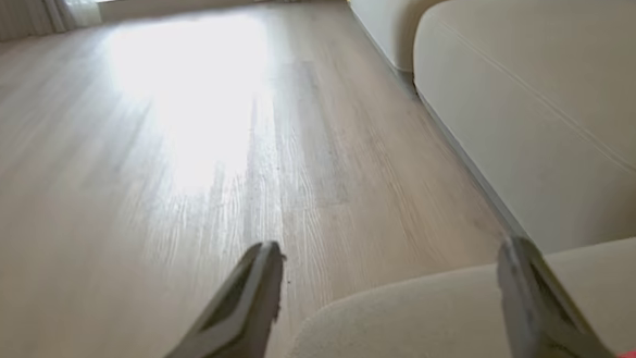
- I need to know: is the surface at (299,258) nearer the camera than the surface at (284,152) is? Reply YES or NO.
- YES
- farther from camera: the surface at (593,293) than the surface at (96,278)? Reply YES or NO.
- NO
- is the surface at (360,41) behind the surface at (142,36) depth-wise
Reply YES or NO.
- NO
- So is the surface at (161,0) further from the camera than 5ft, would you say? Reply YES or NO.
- YES
